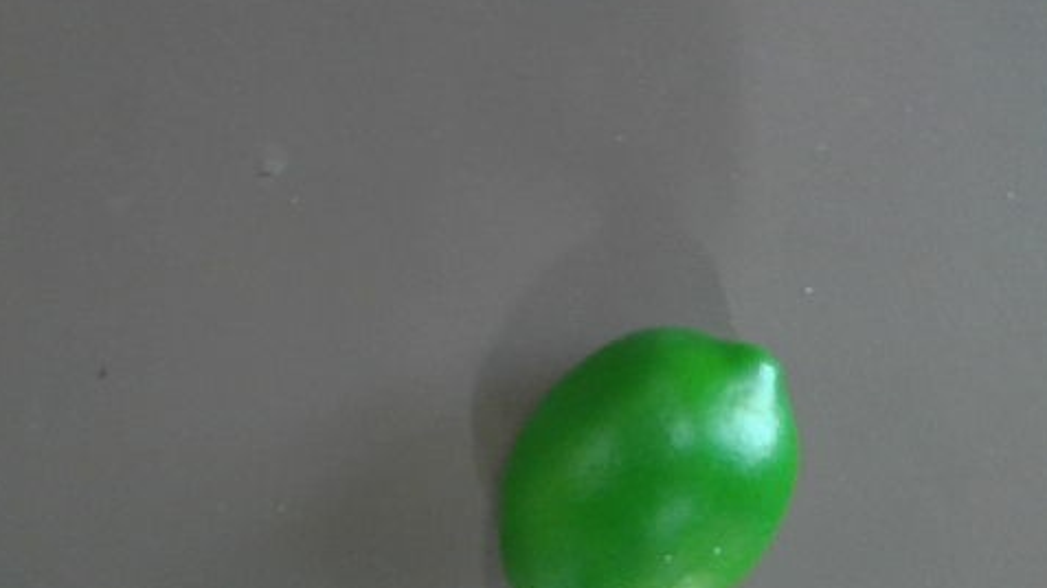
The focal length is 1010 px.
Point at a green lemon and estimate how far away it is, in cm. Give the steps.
Pixel: (655, 464)
Endpoints: (503, 481), (793, 481)
Apparent size = 793 - 503 = 290 px
Physical size ≈ 5.9 cm
Depth = focal length × physical size / apparent size = 1010 × 5.9 / 290 = 20.5 cm
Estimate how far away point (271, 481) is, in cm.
23.8
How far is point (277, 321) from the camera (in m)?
0.232
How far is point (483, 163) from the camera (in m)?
0.230
